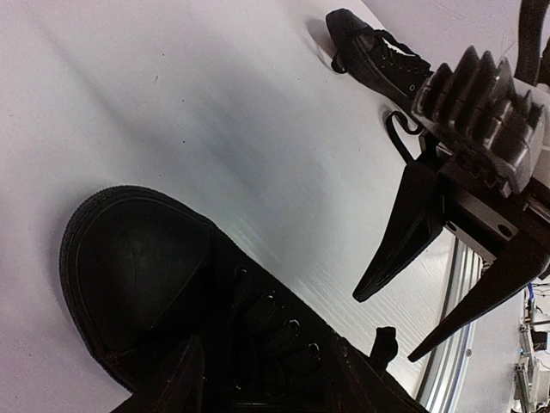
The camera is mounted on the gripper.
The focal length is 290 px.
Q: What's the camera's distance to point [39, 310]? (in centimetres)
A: 10.3 cm
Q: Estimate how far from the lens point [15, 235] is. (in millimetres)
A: 105 mm
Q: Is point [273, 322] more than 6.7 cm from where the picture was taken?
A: yes
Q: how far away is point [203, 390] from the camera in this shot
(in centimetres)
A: 10.4 cm
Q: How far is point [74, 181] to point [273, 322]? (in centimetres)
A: 12.1 cm
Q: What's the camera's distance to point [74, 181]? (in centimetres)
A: 12.9 cm
